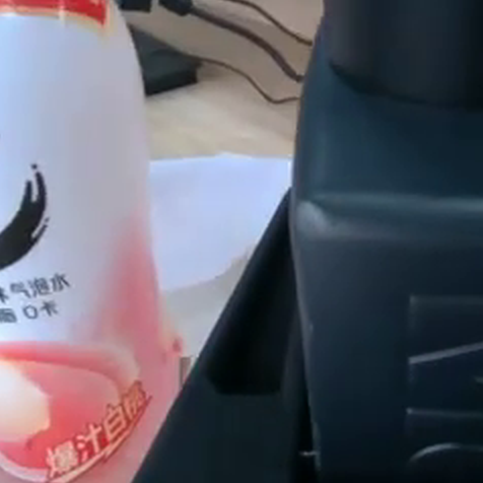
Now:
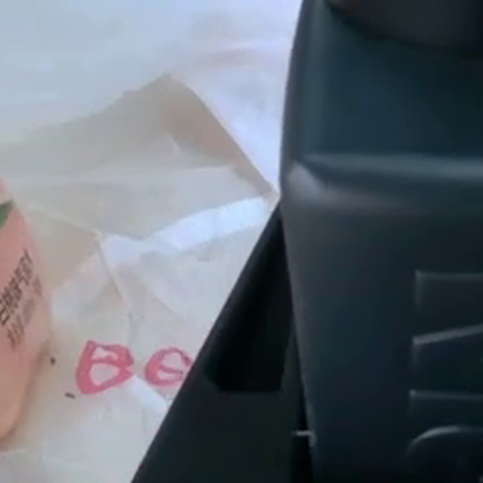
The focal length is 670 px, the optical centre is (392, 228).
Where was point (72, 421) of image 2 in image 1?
out of view
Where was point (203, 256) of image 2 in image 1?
hidden
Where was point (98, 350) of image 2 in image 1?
hidden
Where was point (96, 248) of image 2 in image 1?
hidden
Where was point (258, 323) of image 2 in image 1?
on the gripper
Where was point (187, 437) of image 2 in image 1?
on the gripper
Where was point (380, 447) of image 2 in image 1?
on the gripper
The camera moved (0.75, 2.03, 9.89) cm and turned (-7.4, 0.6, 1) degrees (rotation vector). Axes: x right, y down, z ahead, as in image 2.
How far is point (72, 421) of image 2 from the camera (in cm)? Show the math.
Match in image 1: out of view, so can't triangulate
Depth by eye ≈ 15.1 cm
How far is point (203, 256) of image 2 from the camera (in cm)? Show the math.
Match in image 1: hidden, so can't triangulate
Depth by eye ≈ 18.9 cm
